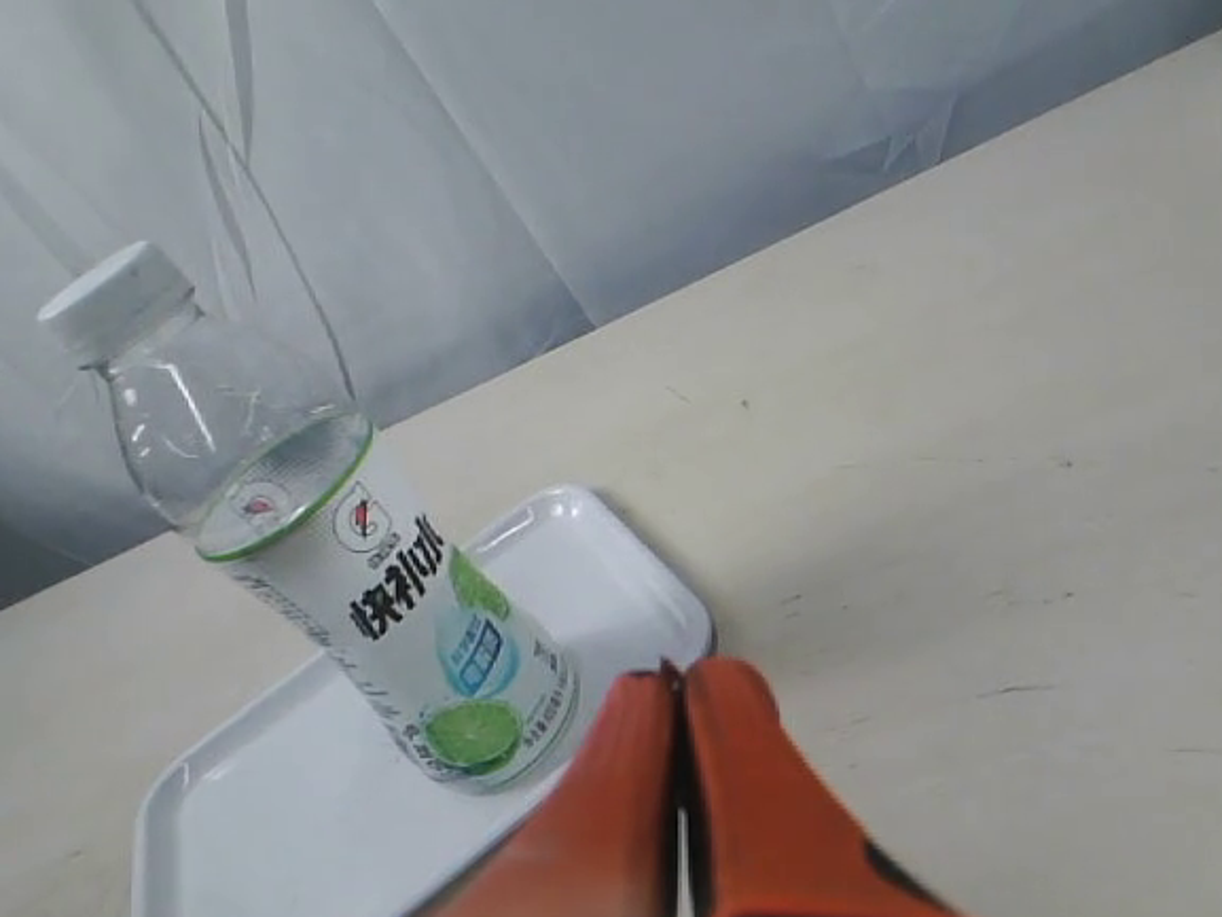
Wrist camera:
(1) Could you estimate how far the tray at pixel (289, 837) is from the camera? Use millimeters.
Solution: 447 mm
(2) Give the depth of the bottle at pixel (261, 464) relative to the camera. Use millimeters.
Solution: 314 mm
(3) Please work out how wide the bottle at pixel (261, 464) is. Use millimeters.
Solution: 61 mm
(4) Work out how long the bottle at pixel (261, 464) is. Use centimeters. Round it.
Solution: 23 cm
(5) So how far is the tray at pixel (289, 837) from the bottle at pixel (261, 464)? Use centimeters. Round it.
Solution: 21 cm
